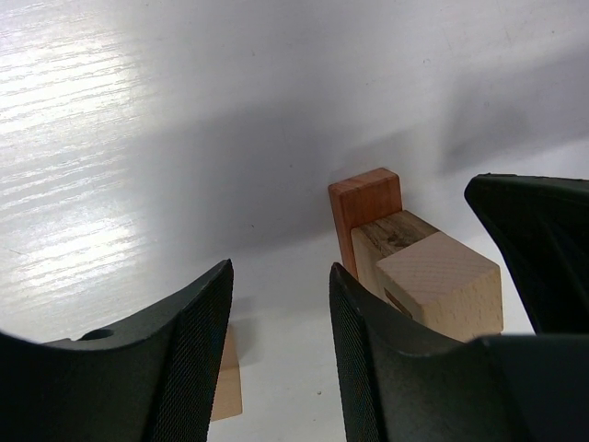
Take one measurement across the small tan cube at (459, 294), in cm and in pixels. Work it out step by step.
Real size: about 4.2 cm
Edges: (392, 254), (502, 320)
Size in pixels = sqrt((502 - 392)^2 + (320 - 254)^2) = 128 px
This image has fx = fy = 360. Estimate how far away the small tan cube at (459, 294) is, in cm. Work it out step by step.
Distance from the camera = focal length * real size / size in pixels = 360 * 4.2 / 128 = 11.8 cm
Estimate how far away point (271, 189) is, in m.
0.160
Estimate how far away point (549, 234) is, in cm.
11.7
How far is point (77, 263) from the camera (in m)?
0.148
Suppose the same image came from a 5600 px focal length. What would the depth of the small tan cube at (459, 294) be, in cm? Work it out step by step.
Distance from the camera = focal length * real size / size in pixels = 5600 * 4.2 / 128 = 183.8 cm
